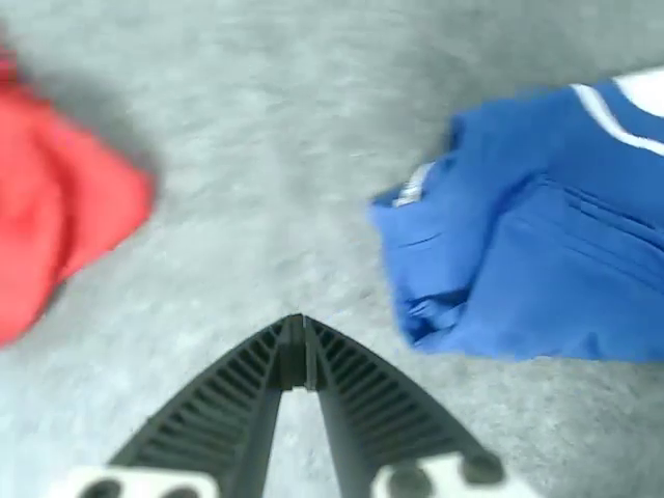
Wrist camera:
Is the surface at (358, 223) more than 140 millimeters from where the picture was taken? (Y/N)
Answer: Y.
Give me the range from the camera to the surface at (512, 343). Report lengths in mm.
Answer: The depth is 236 millimeters.
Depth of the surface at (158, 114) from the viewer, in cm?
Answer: It's about 25.3 centimeters away.
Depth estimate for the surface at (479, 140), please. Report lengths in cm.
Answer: Its depth is about 21.4 centimeters.
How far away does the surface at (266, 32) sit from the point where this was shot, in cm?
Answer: Its depth is about 23.7 centimeters.
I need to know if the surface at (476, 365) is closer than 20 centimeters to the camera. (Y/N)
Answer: N.
